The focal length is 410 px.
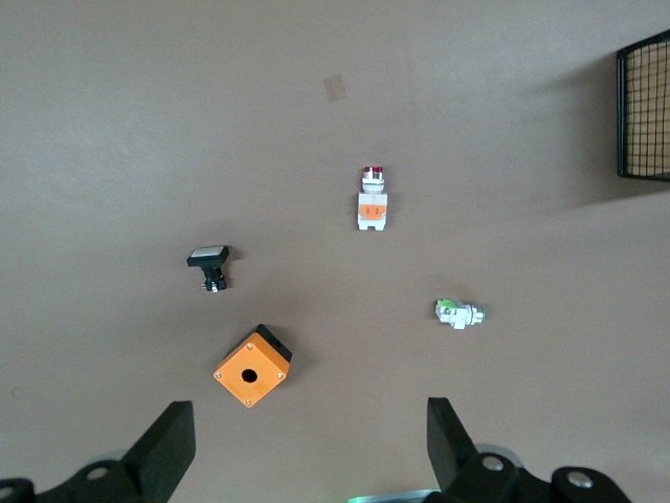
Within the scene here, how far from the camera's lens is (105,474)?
104mm

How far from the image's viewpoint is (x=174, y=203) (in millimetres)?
561

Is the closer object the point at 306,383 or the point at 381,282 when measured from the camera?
the point at 381,282

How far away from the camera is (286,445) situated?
66.1 cm

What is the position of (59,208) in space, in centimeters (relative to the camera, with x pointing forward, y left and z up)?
(56.8, 39.4, 6.8)

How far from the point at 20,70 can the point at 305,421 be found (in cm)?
63.1

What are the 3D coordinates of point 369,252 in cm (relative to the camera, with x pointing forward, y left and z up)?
(57.0, -4.3, 0.6)

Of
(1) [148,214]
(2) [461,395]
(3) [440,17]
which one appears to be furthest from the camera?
(2) [461,395]

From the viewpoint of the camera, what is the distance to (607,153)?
52.4cm

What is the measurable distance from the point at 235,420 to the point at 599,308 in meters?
0.579

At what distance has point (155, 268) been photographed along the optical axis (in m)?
0.588

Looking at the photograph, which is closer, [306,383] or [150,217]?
[150,217]

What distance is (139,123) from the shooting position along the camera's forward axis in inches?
21.02

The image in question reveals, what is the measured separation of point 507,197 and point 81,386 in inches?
27.86

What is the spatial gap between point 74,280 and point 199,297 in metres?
0.188

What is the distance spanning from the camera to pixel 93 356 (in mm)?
630

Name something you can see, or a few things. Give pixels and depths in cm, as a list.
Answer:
- red button [372, 200]: 52.6 cm

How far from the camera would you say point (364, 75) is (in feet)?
1.670
